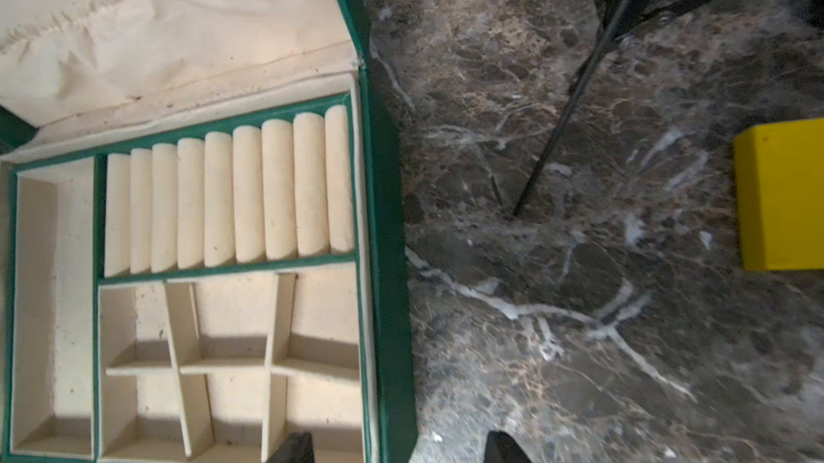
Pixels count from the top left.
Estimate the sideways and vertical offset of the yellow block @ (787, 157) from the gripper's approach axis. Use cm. It's 16.7 cm right and 5.9 cm up.
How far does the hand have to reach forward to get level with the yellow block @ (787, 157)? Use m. Roughly 0.083 m ahead of the tips.
